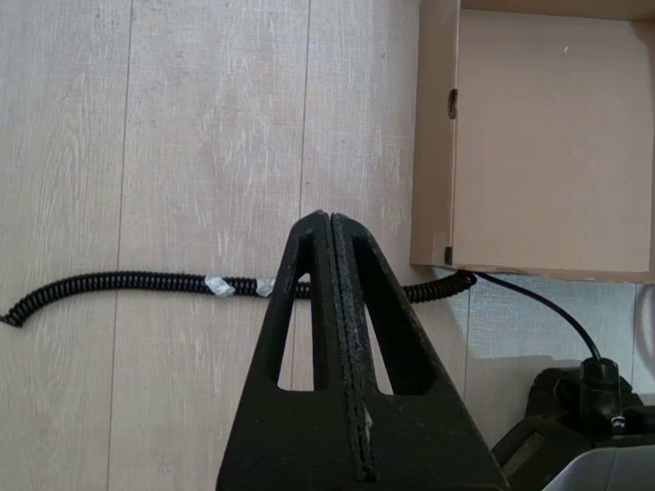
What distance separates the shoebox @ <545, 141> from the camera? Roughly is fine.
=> 676 mm
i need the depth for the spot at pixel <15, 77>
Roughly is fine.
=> 598 mm
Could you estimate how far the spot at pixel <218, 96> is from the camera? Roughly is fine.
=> 633 mm
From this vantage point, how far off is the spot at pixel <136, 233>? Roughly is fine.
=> 614 mm
